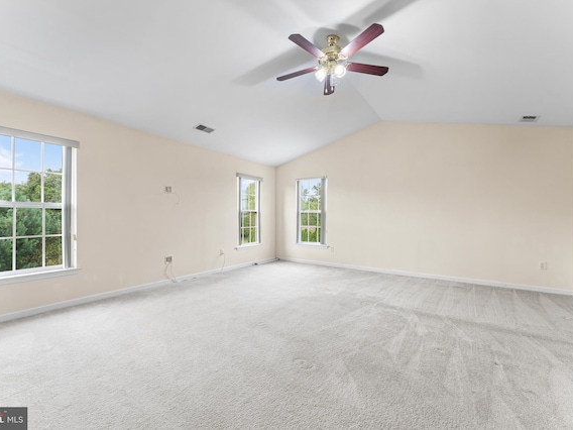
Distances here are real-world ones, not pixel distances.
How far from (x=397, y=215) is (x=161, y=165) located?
14.8 feet

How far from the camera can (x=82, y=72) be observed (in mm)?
2970

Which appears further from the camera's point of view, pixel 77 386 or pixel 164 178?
pixel 164 178

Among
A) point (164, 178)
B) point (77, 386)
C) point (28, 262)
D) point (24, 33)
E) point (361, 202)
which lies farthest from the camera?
point (361, 202)

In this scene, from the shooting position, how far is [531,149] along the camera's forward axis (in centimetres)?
471

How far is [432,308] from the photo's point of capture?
3.77 m

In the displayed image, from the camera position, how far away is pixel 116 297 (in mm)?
4060

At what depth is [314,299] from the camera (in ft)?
13.5

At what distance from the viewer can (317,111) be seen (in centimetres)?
493

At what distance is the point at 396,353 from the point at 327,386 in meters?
0.84

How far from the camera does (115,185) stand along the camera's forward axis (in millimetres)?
4113

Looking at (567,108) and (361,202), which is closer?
(567,108)

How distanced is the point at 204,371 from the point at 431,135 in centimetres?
539

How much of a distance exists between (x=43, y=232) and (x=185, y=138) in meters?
2.48

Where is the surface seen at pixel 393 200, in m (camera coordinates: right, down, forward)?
(2.16, -0.30, 5.84)

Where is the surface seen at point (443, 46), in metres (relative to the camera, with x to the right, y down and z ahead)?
(1.59, -1.71, 2.95)

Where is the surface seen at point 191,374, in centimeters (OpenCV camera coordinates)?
(-72, 121, 215)

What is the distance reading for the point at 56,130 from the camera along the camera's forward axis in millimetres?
3538

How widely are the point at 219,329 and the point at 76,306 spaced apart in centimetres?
211

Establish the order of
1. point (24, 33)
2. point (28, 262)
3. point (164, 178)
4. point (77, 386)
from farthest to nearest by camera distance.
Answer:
point (164, 178) > point (28, 262) > point (24, 33) > point (77, 386)

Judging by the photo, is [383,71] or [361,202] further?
[361,202]

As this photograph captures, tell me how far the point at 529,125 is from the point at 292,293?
463cm

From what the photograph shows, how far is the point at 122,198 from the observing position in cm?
420
